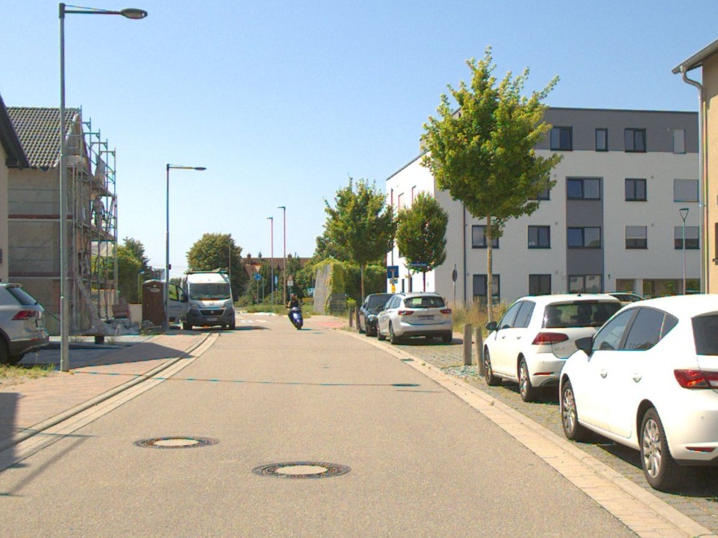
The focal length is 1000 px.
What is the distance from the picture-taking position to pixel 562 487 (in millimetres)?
7873

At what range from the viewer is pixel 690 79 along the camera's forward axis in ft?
72.3

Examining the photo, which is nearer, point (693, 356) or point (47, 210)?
point (693, 356)

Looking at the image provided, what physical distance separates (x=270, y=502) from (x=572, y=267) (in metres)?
55.1

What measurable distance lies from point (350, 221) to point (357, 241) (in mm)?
838

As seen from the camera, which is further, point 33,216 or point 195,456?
point 33,216

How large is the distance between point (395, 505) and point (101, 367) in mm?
13720

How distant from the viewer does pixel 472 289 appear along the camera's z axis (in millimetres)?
59761

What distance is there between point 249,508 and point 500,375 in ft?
30.4

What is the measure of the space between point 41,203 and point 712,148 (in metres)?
25.5

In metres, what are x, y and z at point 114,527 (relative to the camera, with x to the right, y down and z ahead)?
(-1.59, 1.61, 6.53)

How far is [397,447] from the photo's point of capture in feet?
32.6

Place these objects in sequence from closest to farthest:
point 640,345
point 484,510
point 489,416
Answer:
point 484,510
point 640,345
point 489,416

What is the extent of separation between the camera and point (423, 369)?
2062 cm

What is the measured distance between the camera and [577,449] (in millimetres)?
9593

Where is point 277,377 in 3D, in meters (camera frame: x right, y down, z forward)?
(-1.50, 1.92, 18.44)

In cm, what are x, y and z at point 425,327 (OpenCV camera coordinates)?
(195, 164, 2894)

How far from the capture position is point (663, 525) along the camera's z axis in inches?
262

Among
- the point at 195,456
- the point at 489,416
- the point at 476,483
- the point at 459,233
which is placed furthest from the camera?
the point at 459,233

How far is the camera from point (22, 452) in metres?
9.67

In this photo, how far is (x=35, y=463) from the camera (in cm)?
901

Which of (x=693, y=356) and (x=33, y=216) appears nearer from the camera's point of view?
(x=693, y=356)

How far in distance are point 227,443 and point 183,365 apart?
37.5 ft
